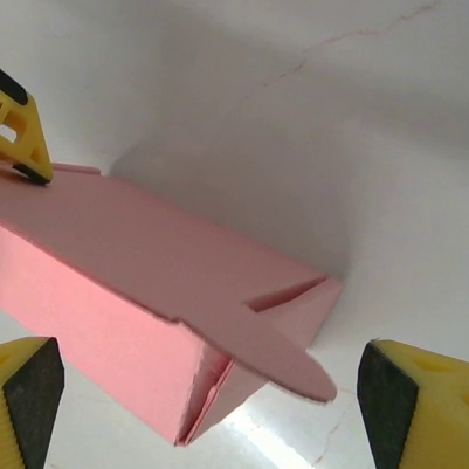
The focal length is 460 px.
Ignoring sideways offset, the paper box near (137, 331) is ahead of the fingertips along the gripper's axis by 3.4 cm.
With the gripper as reference, the paper box sits to the left.
